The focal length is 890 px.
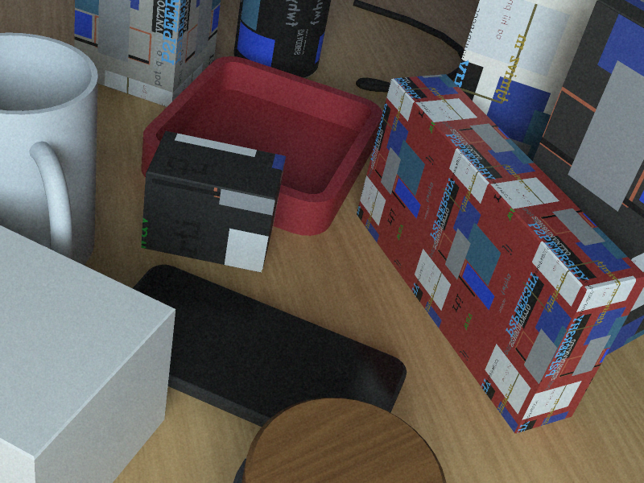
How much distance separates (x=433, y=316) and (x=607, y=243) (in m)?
0.12

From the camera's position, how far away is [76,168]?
43.4 centimetres

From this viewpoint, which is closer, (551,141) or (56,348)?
(56,348)

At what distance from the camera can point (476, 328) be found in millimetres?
460

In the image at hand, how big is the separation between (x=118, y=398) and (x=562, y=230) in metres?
0.21

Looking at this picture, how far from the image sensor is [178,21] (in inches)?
22.58

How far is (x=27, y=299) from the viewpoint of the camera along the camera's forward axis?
0.35 meters

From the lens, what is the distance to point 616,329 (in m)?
0.42

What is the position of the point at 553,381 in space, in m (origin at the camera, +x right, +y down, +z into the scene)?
(0.111, 0.067, 0.424)

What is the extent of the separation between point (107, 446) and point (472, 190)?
213 mm

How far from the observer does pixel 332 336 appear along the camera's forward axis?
462 millimetres

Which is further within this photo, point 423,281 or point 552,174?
point 423,281

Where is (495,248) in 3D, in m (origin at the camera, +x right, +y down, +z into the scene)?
(0.085, 0.003, 0.435)

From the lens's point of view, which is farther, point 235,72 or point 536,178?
point 235,72

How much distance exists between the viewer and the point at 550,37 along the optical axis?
47.6 centimetres

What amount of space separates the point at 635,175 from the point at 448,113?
0.353ft

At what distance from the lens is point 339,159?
1.965ft
